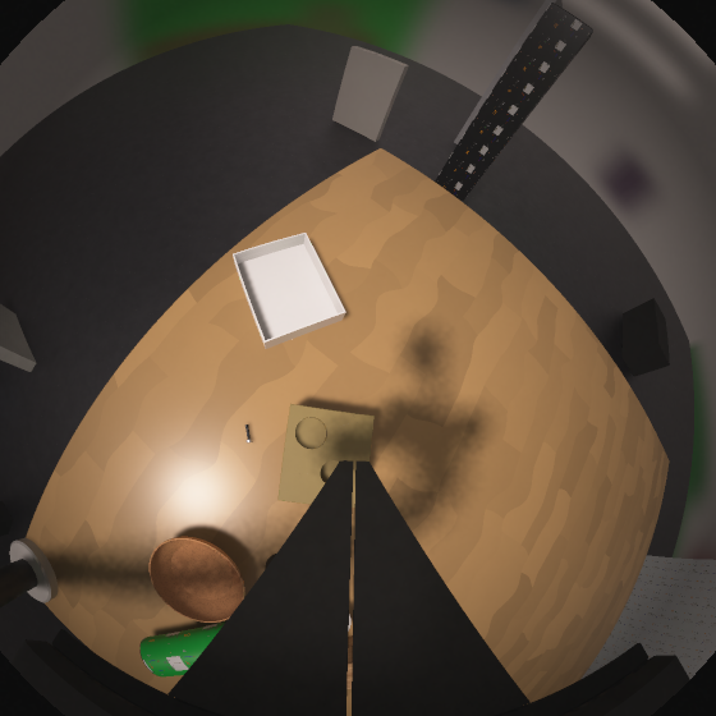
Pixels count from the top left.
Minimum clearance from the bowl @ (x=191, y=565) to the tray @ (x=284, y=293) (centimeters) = 20
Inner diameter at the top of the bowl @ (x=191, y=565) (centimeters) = 9
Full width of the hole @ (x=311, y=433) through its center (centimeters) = 3
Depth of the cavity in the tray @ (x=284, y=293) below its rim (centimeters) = 2
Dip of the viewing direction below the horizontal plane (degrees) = 69
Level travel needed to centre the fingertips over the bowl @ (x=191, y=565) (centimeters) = 18
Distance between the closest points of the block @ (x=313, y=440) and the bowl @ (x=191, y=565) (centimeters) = 8
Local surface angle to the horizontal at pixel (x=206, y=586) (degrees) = 0
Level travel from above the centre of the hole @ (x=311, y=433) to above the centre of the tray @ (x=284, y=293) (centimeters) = 16
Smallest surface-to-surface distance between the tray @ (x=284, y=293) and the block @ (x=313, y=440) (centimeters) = 7
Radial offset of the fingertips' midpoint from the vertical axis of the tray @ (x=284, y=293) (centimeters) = 18
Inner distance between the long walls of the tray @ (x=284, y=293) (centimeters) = 9
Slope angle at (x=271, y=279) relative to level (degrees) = 0
